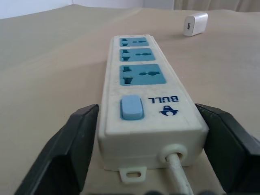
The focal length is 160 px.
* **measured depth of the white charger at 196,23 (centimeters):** 29.1
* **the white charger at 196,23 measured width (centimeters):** 4.4
